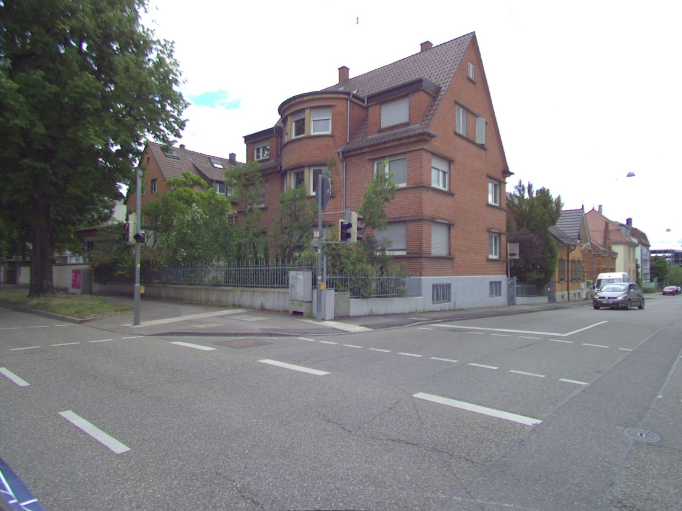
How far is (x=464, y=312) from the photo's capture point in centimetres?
1956

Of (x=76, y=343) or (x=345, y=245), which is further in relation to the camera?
(x=345, y=245)

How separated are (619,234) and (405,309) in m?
59.6

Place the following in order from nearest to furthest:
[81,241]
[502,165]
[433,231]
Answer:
[433,231] < [502,165] < [81,241]

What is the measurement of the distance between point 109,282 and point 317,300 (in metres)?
16.1

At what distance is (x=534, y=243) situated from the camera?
1058 inches

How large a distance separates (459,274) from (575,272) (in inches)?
901

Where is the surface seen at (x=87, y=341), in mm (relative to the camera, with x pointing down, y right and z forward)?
(2003, -6068, 10054)

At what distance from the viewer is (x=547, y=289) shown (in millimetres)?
30976

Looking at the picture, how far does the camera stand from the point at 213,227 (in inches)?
704

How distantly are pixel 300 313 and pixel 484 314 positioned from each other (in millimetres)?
9529

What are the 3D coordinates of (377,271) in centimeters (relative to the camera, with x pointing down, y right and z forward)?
(55, 133, 1548)

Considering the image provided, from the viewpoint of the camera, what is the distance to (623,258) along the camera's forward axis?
61.2 meters

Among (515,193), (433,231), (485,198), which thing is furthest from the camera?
(515,193)

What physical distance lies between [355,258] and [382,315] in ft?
8.15

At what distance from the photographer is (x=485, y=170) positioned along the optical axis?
22.6 meters

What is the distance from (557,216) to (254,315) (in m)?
25.3

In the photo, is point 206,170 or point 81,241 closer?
point 81,241

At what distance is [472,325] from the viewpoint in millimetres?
14643

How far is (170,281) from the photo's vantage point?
1956 cm

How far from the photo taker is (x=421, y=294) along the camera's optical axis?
57.4 feet

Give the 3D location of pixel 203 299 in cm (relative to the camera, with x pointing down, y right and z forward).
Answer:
(174, -561, 1724)

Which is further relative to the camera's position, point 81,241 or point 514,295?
point 81,241
